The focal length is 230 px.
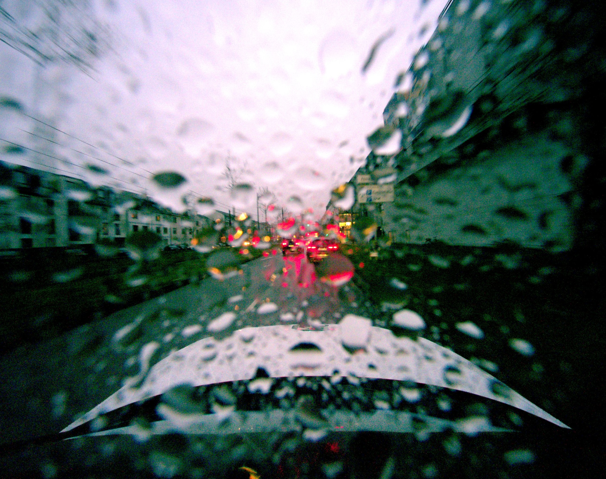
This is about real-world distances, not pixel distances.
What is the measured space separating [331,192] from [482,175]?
49.2 ft

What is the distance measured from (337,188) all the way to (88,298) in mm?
10637

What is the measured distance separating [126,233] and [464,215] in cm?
5800

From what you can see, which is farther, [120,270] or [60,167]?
[120,270]

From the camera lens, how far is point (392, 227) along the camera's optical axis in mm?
39703

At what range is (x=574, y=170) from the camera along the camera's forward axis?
1264 cm

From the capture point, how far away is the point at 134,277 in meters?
8.85

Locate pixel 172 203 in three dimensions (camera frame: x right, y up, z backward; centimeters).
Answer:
(-1787, 460, -3008)

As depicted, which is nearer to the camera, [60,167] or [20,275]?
[60,167]

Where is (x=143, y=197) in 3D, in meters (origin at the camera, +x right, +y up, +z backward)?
(-42.07, 10.40, -58.11)

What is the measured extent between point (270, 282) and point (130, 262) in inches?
647

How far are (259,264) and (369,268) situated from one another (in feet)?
23.3

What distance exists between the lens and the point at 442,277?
6.83 m

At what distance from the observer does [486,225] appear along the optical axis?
1869cm

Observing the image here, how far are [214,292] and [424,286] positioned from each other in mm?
5781

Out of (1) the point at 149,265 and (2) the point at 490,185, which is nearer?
(1) the point at 149,265

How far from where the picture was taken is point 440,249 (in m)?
20.4

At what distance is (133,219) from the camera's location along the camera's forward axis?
48837mm

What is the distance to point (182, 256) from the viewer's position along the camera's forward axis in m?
21.9

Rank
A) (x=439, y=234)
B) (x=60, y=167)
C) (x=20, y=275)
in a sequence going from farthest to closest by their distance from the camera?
1. (x=439, y=234)
2. (x=20, y=275)
3. (x=60, y=167)

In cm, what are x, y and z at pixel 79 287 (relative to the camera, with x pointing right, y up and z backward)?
(-730, -156, -727)

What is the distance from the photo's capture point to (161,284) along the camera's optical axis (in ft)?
23.5

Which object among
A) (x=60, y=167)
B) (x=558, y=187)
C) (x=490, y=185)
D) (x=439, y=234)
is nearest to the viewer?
(x=60, y=167)
